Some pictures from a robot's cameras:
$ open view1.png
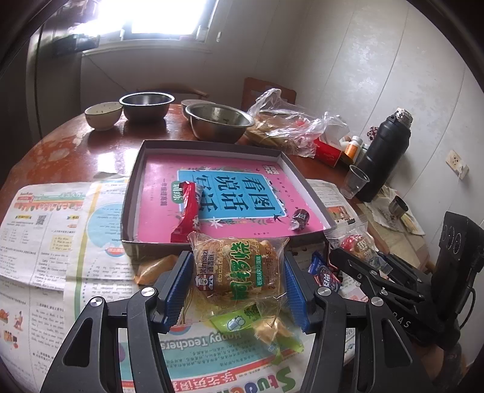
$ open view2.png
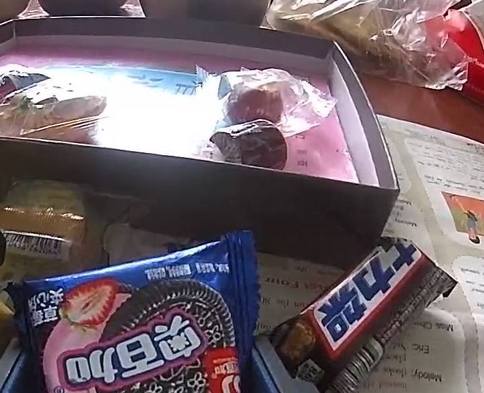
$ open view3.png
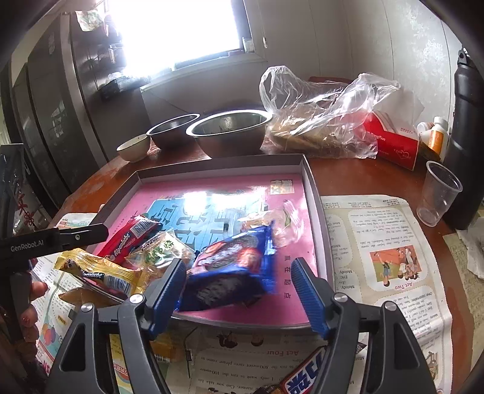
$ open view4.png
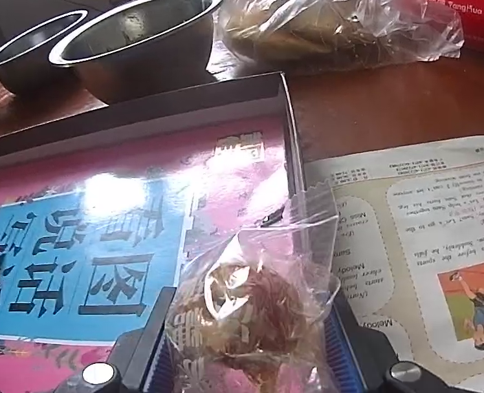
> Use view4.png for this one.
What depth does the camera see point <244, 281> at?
The z-distance from the camera to point <244, 281> is 0.091 m.
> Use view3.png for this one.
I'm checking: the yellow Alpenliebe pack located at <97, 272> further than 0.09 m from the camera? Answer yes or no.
yes
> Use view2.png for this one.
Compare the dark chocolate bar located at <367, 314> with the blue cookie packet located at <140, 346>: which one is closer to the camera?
For the dark chocolate bar located at <367, 314> versus the blue cookie packet located at <140, 346>, closer to the camera is the blue cookie packet.
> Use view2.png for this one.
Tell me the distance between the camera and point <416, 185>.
Point <416, 185> is at a depth of 0.230 m.
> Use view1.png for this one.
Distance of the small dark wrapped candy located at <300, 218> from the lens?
The range from the camera to the small dark wrapped candy located at <300, 218> is 0.265 m.
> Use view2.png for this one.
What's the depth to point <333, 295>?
The distance from the camera to point <333, 295> comes out to 0.128 m.
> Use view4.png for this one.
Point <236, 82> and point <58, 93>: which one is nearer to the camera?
Looking at point <236, 82> and point <58, 93>, what sits nearer the lens is point <236, 82>.
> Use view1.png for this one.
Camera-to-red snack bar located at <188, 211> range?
The camera is separated from the red snack bar located at <188, 211> by 0.216 m.
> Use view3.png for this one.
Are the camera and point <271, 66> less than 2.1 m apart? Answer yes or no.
yes
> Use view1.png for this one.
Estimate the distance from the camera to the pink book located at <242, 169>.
The distance from the camera to the pink book located at <242, 169> comes out to 0.366 m.
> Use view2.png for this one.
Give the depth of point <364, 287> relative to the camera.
The range from the camera to point <364, 287> is 0.129 m.
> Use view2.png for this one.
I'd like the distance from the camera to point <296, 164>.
The z-distance from the camera to point <296, 164> is 0.208 m.
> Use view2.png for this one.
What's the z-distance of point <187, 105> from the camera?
The depth at point <187, 105> is 0.252 m.
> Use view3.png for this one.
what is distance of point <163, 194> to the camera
Point <163, 194> is at a depth of 0.285 m.
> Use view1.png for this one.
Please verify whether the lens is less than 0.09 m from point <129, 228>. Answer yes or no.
no
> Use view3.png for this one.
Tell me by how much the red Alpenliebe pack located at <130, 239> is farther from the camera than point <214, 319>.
How much farther the red Alpenliebe pack located at <130, 239> is than point <214, 319> from the camera: 0.058 m.
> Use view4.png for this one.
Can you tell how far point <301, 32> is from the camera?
In camera coordinates, point <301, 32> has a depth of 0.309 m.
